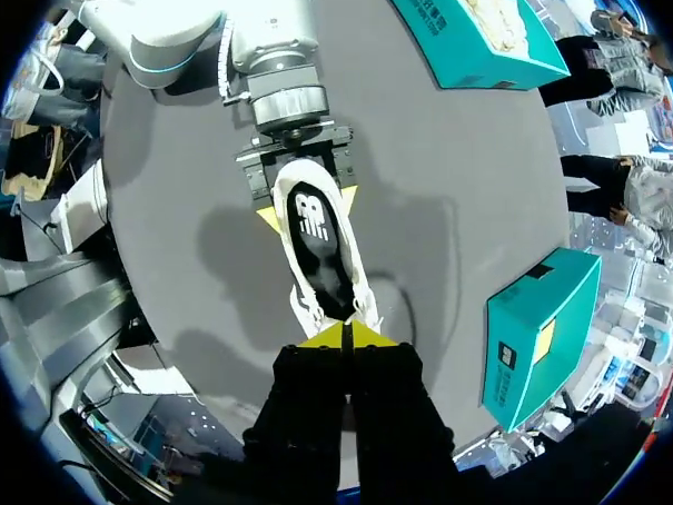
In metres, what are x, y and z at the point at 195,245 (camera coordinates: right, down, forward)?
(-0.209, -0.008, 0.305)

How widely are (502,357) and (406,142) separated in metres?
0.453

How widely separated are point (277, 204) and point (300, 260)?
0.079 meters

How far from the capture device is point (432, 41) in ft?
0.801

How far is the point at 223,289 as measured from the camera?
1.060 feet

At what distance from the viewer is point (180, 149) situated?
0.893 ft

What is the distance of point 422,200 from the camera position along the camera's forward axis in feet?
1.098

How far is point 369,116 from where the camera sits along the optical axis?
300 millimetres

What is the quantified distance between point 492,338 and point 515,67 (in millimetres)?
508

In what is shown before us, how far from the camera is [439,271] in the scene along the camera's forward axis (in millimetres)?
362

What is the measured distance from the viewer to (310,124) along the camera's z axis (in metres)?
0.211

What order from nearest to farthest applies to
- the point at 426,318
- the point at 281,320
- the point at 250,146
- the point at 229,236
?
1. the point at 250,146
2. the point at 229,236
3. the point at 281,320
4. the point at 426,318

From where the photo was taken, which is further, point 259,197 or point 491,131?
point 491,131

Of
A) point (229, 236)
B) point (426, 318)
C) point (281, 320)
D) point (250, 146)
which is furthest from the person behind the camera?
point (426, 318)

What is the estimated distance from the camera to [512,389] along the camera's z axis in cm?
32.9

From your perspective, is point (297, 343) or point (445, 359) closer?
point (297, 343)

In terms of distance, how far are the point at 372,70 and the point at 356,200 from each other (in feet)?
0.701

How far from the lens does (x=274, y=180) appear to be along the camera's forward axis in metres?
0.303

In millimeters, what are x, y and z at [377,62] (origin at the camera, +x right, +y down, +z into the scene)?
(62, -299, 281)

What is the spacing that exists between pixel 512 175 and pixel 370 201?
11.91 inches

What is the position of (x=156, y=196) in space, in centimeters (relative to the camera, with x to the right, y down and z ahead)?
(-28.1, -8.1, 28.0)

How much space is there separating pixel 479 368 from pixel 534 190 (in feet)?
1.387

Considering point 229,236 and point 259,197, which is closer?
point 259,197
